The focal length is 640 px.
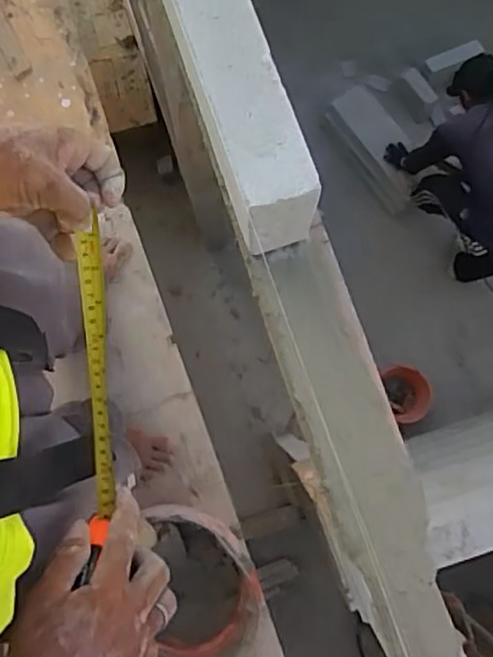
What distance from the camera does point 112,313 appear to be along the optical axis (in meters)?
1.28

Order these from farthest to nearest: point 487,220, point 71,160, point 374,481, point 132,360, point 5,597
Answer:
point 487,220 > point 132,360 > point 374,481 > point 71,160 > point 5,597

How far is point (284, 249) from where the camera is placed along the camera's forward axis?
2.528 feet

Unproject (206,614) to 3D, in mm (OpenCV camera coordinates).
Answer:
(-70, 480, 1170)

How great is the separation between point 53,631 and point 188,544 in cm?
78.4

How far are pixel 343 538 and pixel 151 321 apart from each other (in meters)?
0.66

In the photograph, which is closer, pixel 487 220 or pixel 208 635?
pixel 208 635

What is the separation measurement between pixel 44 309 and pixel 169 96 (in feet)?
4.08

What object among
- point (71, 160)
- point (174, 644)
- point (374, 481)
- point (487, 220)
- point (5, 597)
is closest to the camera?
point (5, 597)

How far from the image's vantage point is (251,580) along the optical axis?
1047 millimetres

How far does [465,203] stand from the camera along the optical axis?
8.079 feet

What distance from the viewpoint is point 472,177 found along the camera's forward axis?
2425mm

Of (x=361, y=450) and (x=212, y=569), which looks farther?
(x=212, y=569)

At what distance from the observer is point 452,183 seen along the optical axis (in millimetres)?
2562

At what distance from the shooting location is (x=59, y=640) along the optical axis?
40.7 centimetres

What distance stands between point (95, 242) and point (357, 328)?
40.0 centimetres

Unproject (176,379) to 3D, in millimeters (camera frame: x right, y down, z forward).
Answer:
(-134, 94, 1247)

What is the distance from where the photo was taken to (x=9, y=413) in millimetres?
381

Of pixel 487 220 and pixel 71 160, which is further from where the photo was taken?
pixel 487 220

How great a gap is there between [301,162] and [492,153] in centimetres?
200.9

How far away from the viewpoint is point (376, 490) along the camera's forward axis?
2.456 feet

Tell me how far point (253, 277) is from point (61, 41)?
921 millimetres

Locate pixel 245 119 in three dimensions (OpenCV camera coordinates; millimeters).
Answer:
(-1, -199, 591)
